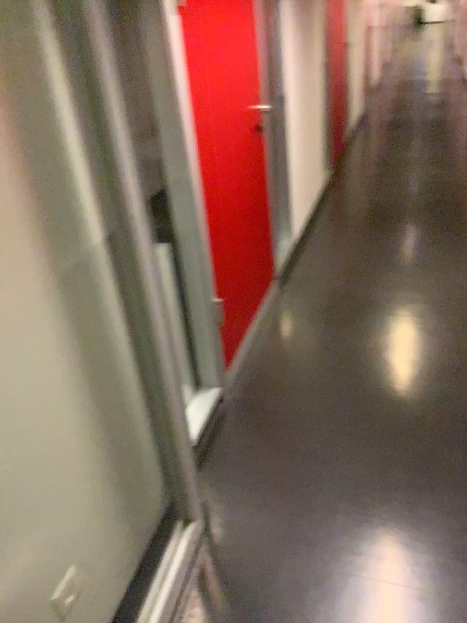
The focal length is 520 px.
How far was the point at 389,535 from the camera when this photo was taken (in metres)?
1.64

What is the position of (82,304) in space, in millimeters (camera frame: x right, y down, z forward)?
(-339, -1, 1188)

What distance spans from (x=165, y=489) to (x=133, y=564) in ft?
0.79

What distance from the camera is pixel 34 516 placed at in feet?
3.52

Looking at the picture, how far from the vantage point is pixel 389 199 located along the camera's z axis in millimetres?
4305

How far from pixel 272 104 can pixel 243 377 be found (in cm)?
131

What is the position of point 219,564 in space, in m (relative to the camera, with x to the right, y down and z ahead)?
(-0.04, 0.80, 1.61)

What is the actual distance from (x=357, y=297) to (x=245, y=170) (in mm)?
1121

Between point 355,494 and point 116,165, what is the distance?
52.3 inches

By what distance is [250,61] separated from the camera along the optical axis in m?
2.14

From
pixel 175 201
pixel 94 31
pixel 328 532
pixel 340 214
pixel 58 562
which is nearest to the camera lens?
pixel 94 31

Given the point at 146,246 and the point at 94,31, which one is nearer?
the point at 94,31

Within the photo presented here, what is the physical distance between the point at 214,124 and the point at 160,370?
0.94 m

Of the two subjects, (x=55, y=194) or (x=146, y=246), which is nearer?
(x=55, y=194)

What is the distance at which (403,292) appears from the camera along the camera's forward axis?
2.96 m

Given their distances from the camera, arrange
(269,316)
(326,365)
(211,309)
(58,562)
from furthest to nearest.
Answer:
1. (269,316)
2. (326,365)
3. (211,309)
4. (58,562)

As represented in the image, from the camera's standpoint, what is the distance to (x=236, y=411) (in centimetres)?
223

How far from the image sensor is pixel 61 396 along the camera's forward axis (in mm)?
1132

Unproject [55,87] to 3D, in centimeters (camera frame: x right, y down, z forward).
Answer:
(-35, -43, 105)

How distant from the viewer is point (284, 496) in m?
1.81

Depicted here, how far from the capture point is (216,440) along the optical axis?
2.08 meters

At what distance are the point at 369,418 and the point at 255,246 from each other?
35.7 inches

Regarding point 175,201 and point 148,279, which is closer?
point 148,279
